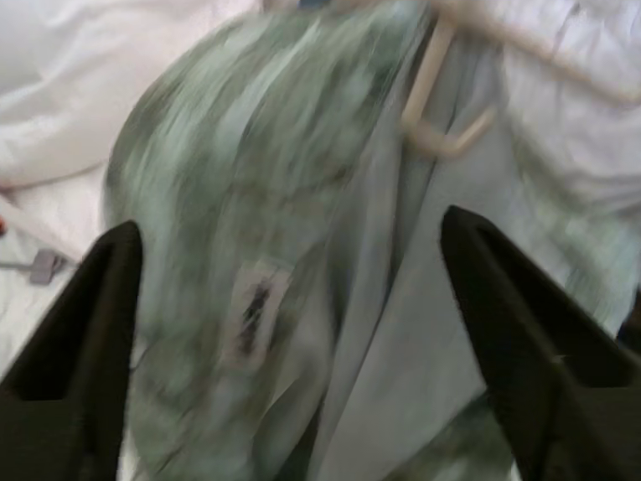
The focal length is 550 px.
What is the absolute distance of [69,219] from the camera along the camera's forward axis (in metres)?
0.762

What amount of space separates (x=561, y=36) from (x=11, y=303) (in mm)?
1100

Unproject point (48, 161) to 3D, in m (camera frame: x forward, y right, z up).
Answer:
(0.777, -0.414, 0.121)

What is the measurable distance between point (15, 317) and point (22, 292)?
41mm

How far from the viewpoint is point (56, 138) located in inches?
30.31

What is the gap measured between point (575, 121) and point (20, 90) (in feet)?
3.188

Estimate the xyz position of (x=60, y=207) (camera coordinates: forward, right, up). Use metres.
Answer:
(0.781, -0.397, 0.051)

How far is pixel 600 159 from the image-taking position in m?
1.049

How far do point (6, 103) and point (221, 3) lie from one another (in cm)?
41.2

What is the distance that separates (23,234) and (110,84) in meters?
0.262

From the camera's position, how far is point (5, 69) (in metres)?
0.729

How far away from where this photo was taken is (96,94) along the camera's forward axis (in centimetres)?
78.7

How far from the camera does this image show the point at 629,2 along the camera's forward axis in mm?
1118

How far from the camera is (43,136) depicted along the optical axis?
758 millimetres

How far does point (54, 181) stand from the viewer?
2.678 feet

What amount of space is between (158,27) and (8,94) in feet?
0.842

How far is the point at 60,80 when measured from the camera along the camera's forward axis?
757mm

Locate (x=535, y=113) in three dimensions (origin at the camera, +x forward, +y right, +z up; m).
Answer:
(1.141, 0.414, 0.249)
